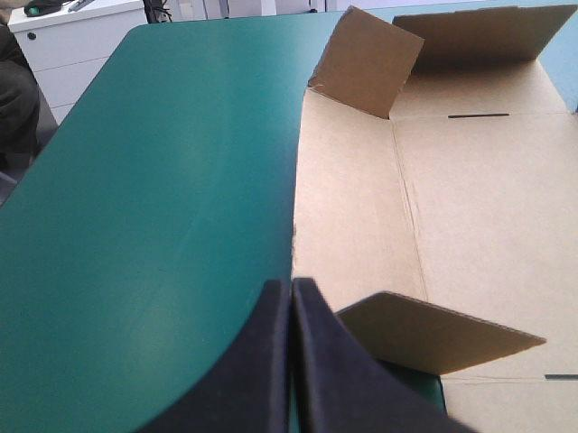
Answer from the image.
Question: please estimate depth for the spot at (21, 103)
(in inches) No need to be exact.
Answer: 61

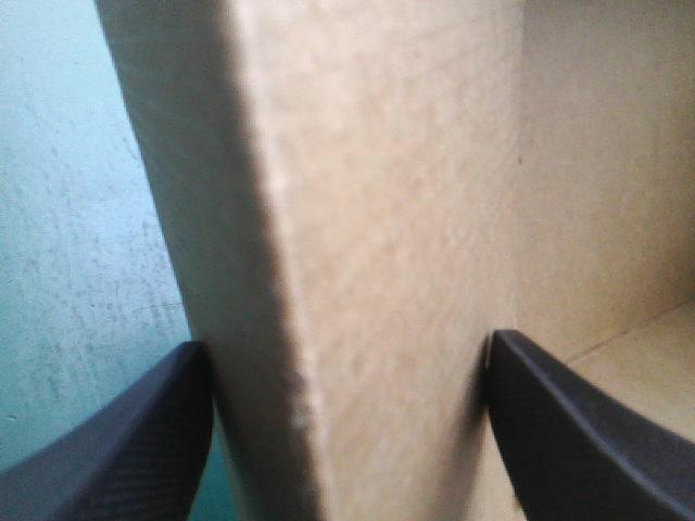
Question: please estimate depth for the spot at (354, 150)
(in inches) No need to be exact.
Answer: 3

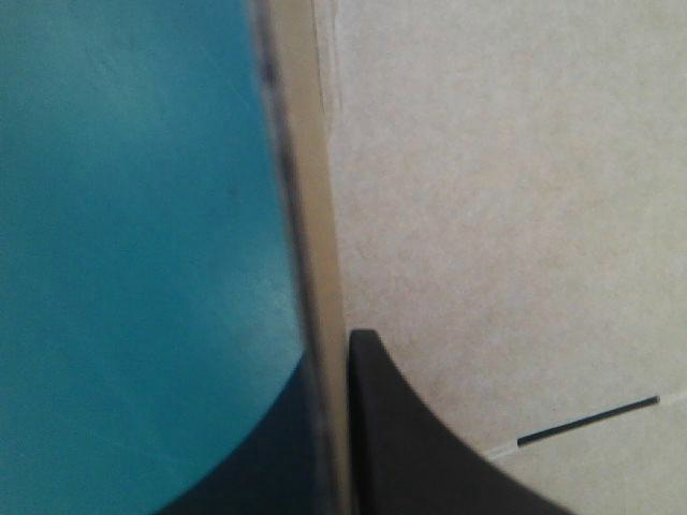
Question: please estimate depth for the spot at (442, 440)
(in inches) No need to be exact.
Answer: 3

